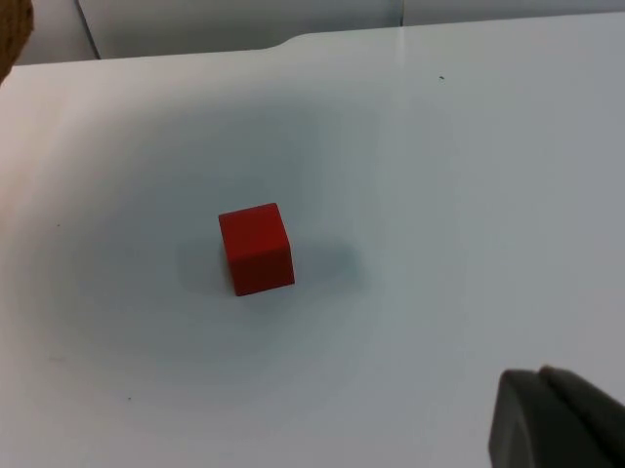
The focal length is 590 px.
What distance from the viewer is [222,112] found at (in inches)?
26.07

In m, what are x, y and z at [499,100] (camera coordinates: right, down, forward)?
(0.203, -0.162, 0.647)

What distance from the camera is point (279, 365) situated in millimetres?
447

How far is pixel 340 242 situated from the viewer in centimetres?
52.4

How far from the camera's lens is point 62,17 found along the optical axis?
75.5 centimetres

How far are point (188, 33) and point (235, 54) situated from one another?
0.271ft

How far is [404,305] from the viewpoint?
0.476 metres

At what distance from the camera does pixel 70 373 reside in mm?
452

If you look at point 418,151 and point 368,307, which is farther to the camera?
point 418,151

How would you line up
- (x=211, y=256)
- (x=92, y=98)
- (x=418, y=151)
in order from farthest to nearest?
(x=92, y=98), (x=418, y=151), (x=211, y=256)

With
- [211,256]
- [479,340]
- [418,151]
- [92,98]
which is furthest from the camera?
[92,98]

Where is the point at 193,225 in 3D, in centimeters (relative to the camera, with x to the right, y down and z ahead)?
(-10.8, -2.3, 54.8)

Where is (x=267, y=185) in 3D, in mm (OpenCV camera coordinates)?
(-43, -64, 579)

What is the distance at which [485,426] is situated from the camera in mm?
406

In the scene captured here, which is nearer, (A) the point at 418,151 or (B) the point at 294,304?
(B) the point at 294,304

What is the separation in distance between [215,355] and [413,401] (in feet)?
0.498

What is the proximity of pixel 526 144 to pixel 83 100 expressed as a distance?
490mm

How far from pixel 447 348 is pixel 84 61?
57.7cm

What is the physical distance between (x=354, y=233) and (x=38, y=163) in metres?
0.341

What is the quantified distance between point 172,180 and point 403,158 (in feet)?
0.758

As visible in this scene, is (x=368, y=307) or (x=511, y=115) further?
(x=511, y=115)

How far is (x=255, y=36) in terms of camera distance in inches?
30.72

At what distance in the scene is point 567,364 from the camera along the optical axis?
43.4cm
